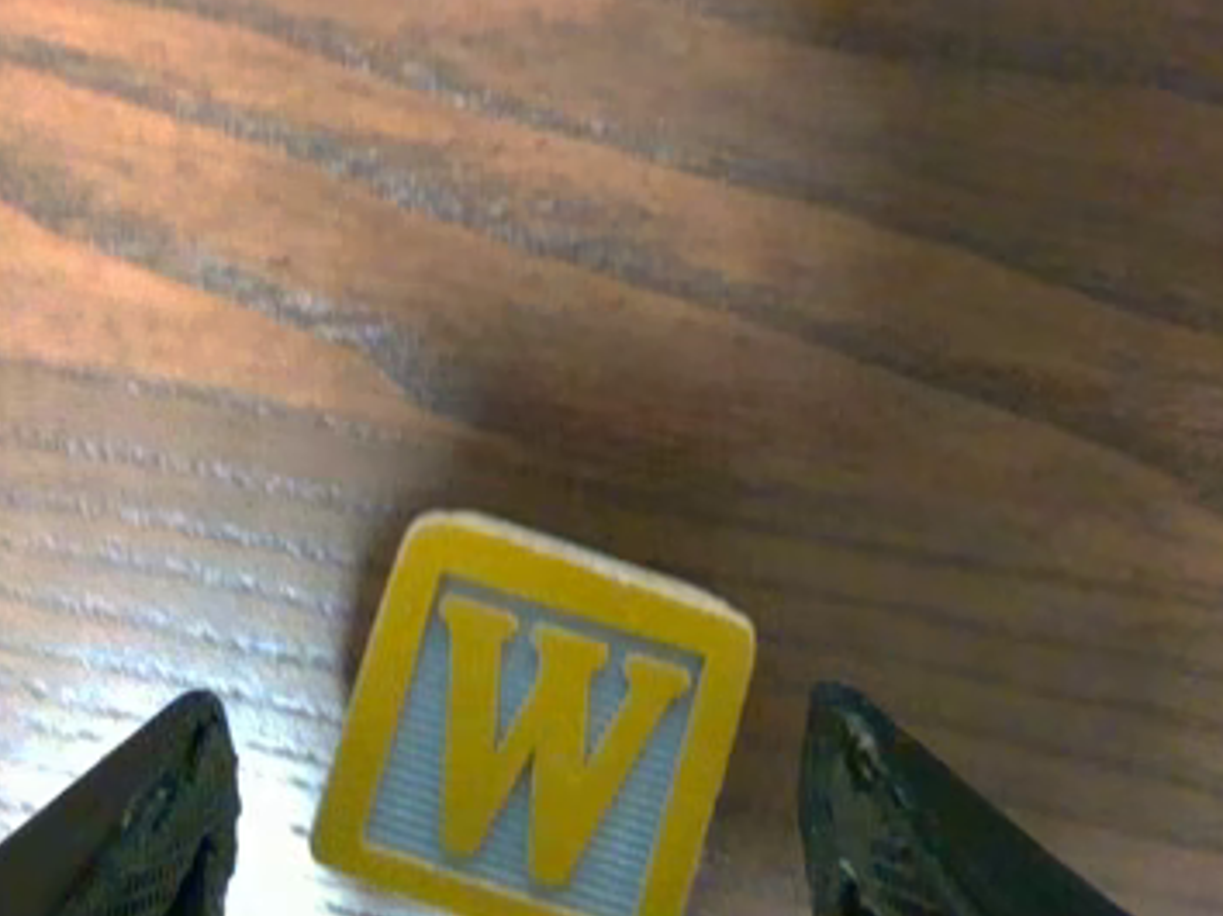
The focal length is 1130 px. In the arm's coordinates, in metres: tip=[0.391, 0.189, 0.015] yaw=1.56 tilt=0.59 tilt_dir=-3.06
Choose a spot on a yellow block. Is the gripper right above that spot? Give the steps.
Yellow block: pixel (557, 668)
Where the gripper would land: (495, 786)
Offset right in the picture ≈ 0.006 m
Offset up in the picture ≈ 0.010 m
Picture right, in the arm's axes = (cos(yaw), sin(yaw)) = (cos(1.56), sin(1.56)) = (0.011, 1.000)
Picture up, in the arm's axes = (-sin(yaw), cos(yaw)) = (-1.000, 0.011)
Move = offset right × picture right + offset up × picture up = 0.006 × (0.011, 1.000) + 0.010 × (-1.000, 0.011) = (-0.010, 0.006) m
Target = tip + move = (0.391, 0.189) + (-0.010, 0.006) = (0.381, 0.195) m
Distance to move = √((-0.010)² + 0.006²) = 0.012 m
Lined up (within 0.02 m)? 0.012 < 0.02, so yes
